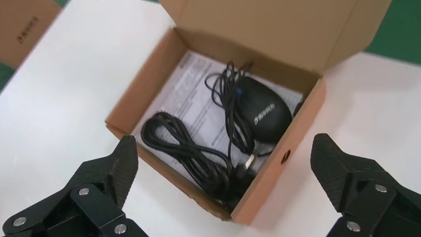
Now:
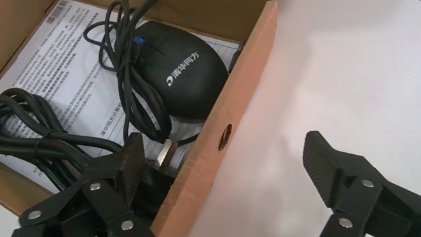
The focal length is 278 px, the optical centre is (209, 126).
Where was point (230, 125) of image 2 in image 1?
[290, 150]
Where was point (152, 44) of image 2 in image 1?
[247, 96]
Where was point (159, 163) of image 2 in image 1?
[246, 167]
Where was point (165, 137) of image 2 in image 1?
[251, 152]
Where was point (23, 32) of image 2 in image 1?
[166, 74]
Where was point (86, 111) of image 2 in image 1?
[202, 129]
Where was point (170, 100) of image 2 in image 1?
[255, 132]
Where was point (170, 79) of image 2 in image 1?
[256, 120]
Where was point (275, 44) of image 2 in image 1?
[328, 97]
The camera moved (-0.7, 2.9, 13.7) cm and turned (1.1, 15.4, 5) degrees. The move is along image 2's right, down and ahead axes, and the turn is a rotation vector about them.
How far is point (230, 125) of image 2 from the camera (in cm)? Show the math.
Match in image 1: (290, 150)
Lens distortion: small
Corrected for the turn = (290, 150) rotated by (-1.1, -15.4, -5) degrees = (215, 151)
Parallax in y = 151 - 125 = 26 px
Pixels from centre = 151 - 126 = 25 px
Depth = (focal length * move down - pixels from centre * move ahead) / parallax = (278 * 2.9 - 25 * 13.7) / 26 = (806.2 - 342.5) / 26 = 463.7 / 26 = 17.8 cm
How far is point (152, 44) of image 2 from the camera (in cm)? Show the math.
Match in image 1: (247, 96)
Lens distortion: small
Corrected for the turn = (247, 96) rotated by (-1.1, -15.4, -5) degrees = (169, 101)
Parallax in y = 101 - 44 = 57 px
Pixels from centre = 101 - 126 = -25 px
Depth = (focal length * move down - pixels from centre * move ahead) / parallax = (278 * 2.9 - (-25) * 13.7) / 57 = (806.2 - (-342.5)) / 57 = 1148.7 / 57 = 20.2 cm
